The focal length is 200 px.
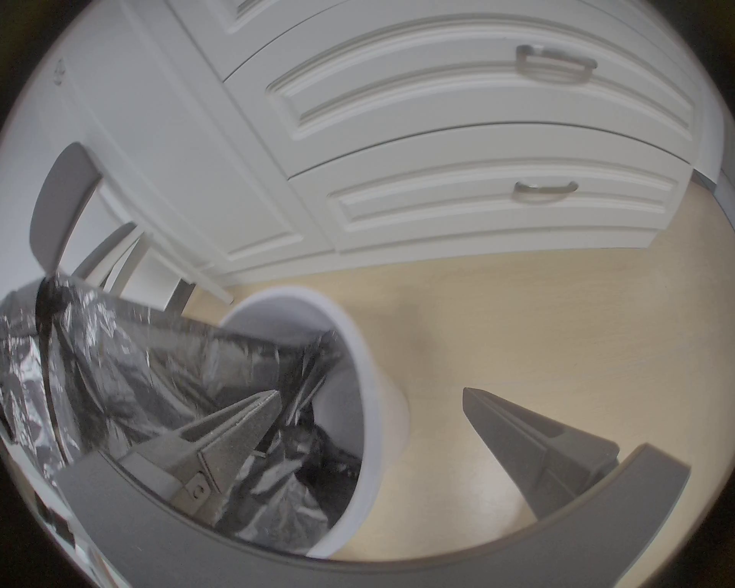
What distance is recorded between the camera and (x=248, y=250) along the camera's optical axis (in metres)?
0.475

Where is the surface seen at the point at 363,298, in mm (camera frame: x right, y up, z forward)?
(-7, -9, 439)

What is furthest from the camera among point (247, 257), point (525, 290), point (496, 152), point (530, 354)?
point (247, 257)

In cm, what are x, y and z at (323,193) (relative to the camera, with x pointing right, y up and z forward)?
(-7.3, 16.7, 30.5)

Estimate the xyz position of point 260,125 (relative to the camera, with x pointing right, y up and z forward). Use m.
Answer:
(-0.150, 0.238, 0.205)

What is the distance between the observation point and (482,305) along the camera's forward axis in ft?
1.095

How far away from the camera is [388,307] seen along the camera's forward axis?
405 millimetres

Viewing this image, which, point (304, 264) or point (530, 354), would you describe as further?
point (304, 264)

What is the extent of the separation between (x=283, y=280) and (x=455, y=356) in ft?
1.687

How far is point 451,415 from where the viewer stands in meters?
0.265

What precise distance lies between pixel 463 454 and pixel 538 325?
244 mm

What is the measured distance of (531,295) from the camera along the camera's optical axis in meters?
0.302

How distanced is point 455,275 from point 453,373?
0.191 meters

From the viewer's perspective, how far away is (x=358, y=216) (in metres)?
0.339

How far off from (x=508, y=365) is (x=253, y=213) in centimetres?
54.5

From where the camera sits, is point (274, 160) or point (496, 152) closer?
point (496, 152)

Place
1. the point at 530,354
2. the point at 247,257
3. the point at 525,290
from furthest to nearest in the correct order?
the point at 247,257, the point at 525,290, the point at 530,354

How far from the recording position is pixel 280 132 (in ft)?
0.709

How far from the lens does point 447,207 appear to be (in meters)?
0.292

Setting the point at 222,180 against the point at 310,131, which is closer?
the point at 310,131

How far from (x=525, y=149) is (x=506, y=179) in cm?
5.2

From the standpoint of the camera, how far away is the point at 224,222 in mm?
386

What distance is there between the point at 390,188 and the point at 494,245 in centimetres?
23.6
